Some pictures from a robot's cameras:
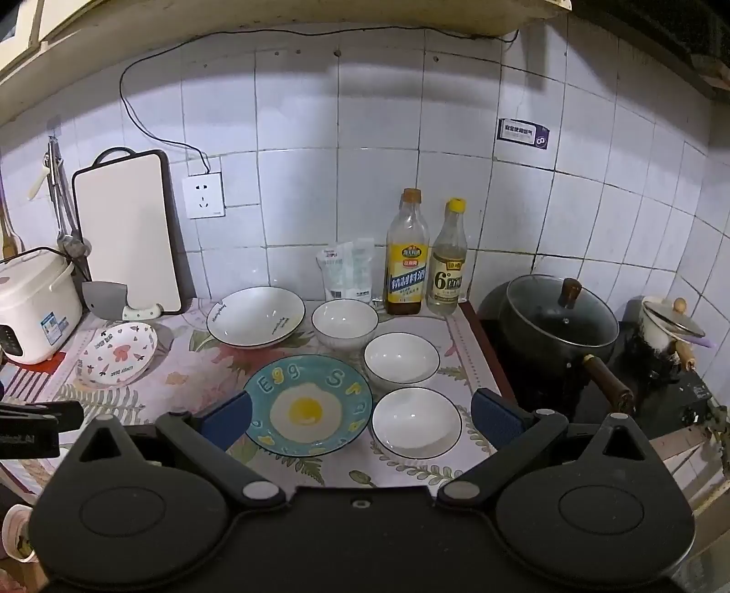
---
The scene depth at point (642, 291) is 78 centimeters.
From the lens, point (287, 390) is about 54 centimeters away.
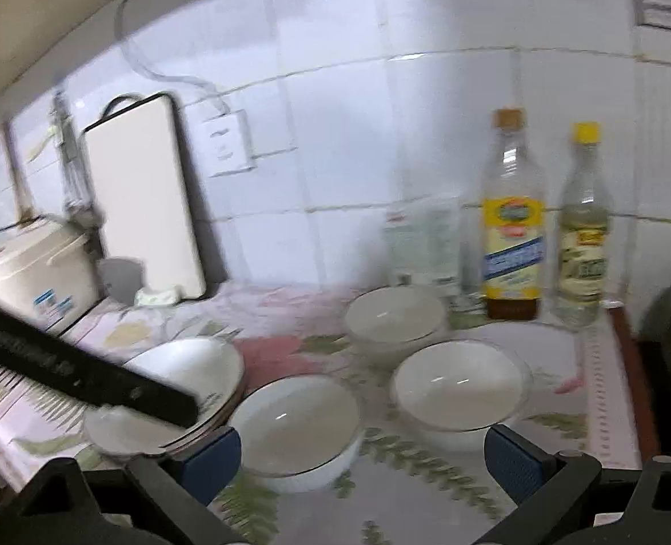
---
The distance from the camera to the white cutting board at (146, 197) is 71 centimeters.
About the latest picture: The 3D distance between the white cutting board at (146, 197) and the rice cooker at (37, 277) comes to 28 centimeters.
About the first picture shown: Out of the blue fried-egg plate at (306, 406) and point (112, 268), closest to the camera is the blue fried-egg plate at (306, 406).
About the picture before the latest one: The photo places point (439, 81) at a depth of 50 centimeters.
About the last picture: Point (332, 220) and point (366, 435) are 34 centimeters apart.
